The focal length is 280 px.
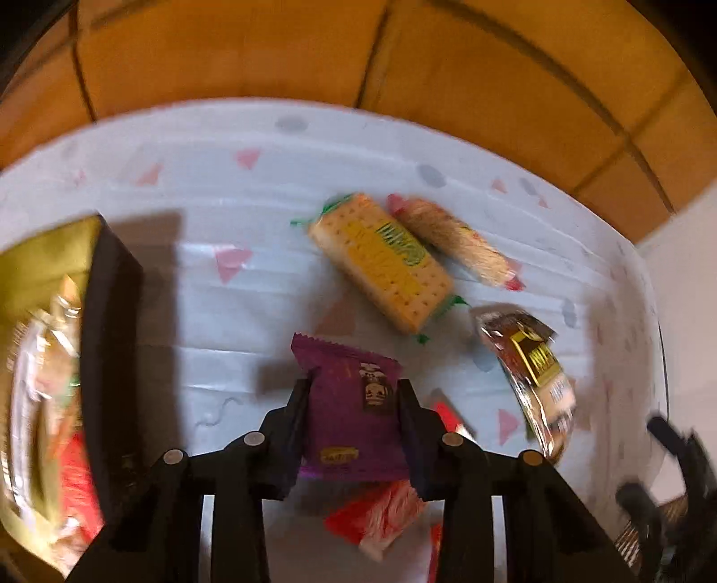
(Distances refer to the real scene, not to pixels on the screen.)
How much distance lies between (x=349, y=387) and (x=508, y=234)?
223 mm

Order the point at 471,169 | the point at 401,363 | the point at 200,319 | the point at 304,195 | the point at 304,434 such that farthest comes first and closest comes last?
the point at 471,169
the point at 304,195
the point at 401,363
the point at 200,319
the point at 304,434

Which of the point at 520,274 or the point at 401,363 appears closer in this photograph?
the point at 401,363

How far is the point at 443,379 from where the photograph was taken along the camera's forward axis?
15.9cm

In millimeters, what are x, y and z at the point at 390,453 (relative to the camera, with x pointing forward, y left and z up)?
(91, -14, -51)

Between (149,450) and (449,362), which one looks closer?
(149,450)

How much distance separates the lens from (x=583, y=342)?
0.693ft

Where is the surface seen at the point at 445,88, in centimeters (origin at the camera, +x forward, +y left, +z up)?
(22.6, -10.7, 25.8)

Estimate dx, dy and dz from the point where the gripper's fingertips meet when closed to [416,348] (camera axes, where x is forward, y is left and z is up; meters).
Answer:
(0.031, -0.039, 0.013)

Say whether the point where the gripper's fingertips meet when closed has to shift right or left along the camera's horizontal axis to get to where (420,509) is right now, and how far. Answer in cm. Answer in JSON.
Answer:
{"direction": "right", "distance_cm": 3.6}

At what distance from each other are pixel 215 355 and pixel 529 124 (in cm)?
42.6

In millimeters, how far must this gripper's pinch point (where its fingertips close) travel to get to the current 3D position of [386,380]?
30

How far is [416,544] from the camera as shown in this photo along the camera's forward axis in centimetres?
11.7

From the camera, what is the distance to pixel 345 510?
10.5cm

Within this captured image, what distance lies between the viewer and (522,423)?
6.41 inches

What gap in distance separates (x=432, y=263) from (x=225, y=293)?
0.124 m

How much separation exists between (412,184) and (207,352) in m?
0.197

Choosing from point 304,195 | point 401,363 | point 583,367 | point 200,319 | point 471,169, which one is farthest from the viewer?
point 471,169

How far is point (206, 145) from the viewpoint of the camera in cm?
17.8

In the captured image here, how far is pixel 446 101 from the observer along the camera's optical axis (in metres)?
0.242

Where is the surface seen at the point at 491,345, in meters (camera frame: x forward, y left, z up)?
(0.167, -0.093, -0.022)

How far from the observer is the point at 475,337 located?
17.5cm

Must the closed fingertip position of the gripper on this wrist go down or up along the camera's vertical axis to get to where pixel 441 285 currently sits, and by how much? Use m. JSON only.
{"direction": "up", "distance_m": 0.051}

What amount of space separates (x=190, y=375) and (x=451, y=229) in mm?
185

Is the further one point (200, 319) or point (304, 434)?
point (200, 319)

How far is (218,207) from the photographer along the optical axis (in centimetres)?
16.0

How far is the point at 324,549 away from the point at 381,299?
0.144 meters
